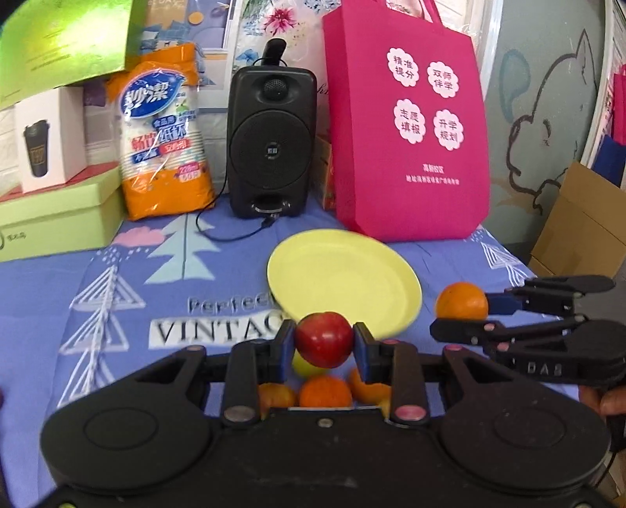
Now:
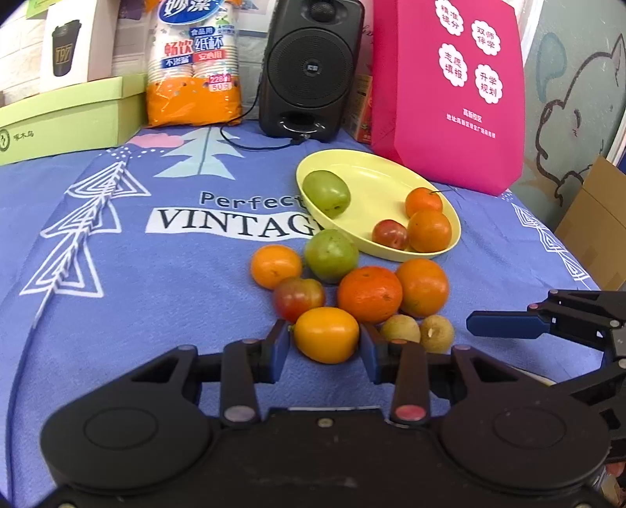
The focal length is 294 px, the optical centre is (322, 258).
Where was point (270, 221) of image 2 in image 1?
[249, 323]
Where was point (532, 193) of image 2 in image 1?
[508, 212]
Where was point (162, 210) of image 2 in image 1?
[159, 323]
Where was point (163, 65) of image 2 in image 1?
[134, 161]
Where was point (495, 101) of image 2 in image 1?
[456, 145]
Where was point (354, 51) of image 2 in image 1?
[310, 125]
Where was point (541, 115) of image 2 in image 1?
[509, 135]
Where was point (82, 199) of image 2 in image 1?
[87, 313]
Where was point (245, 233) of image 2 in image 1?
[229, 339]
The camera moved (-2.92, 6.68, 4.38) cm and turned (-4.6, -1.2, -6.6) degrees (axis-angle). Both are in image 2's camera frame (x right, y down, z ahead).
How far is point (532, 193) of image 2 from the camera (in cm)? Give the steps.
In image 1: (508, 212)
Lens distortion: too large to triangulate
Depth ≈ 81.0 cm
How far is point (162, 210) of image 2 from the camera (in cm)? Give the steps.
In image 1: (159, 323)
Lens distortion: too large to triangulate
Depth ≈ 22.3 cm
